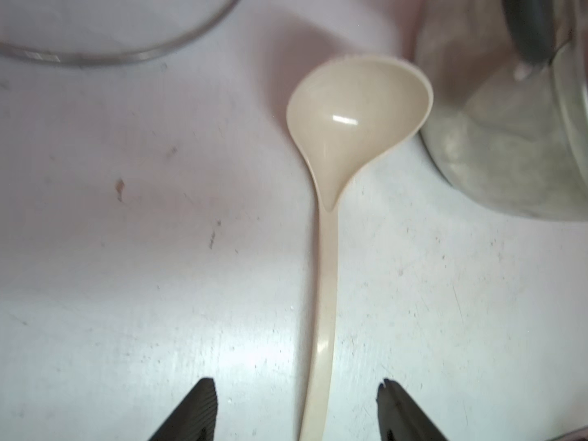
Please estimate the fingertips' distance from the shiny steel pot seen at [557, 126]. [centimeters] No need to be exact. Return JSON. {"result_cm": 19}
